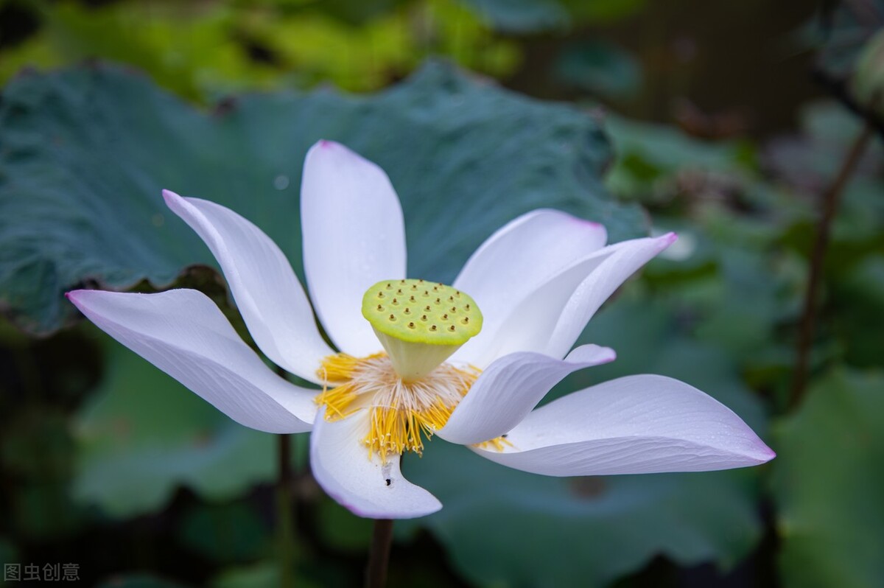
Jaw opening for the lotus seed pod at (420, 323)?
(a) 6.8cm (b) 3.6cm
b
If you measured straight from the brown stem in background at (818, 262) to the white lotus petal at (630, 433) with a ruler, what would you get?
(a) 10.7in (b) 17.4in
a
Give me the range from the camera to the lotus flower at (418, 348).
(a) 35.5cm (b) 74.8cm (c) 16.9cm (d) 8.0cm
a
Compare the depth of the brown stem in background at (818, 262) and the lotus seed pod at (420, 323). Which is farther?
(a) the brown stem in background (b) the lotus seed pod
a
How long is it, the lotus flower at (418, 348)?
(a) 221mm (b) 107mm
a
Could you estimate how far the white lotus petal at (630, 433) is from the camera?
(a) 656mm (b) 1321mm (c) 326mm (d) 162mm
c
